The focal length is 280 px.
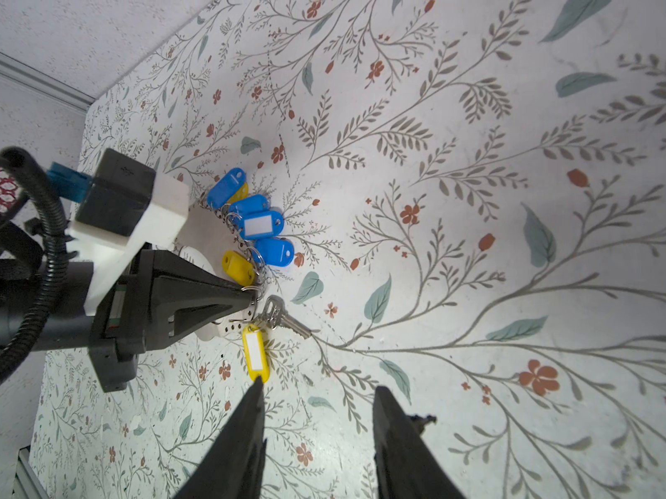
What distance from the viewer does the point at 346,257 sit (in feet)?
0.69

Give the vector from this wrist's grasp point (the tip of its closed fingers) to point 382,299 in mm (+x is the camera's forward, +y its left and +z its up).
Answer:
(98, -39, 17)

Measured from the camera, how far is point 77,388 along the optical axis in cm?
44.7

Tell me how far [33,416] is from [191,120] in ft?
2.36

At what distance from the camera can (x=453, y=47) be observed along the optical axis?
7.39 inches

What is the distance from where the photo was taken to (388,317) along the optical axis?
0.19 meters

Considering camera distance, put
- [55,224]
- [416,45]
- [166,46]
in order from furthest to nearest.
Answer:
[166,46], [416,45], [55,224]

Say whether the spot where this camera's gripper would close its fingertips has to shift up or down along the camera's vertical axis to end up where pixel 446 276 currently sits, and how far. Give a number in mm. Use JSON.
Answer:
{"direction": "up", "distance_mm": 33}

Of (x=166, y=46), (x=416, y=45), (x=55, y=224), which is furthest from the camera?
(x=166, y=46)

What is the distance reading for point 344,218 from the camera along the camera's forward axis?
0.22 meters

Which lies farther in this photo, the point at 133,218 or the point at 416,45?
the point at 416,45

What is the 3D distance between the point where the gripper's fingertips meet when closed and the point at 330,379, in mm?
119

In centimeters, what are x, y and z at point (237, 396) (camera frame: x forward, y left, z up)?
(25.5, 8.8, -12.6)

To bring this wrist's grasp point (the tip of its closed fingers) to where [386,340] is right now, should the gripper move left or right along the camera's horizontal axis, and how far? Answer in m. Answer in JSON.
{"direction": "right", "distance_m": 0.041}

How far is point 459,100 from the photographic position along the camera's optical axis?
0.18 m

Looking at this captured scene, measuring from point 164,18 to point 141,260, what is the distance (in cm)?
46.3

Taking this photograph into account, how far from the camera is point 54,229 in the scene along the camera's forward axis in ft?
0.46

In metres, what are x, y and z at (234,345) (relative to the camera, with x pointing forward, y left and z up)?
(0.264, 0.094, -0.086)

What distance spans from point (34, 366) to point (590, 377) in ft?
2.96

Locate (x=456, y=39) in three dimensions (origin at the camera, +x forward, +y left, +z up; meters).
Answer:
(0.188, -0.082, 0.132)

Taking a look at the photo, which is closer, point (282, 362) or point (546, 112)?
point (546, 112)

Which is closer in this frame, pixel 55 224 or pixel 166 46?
pixel 55 224

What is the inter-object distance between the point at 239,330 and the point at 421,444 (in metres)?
0.22

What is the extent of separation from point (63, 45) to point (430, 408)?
792mm

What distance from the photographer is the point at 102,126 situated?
0.54m

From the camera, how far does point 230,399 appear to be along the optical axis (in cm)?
25.9

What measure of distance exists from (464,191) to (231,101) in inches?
10.77
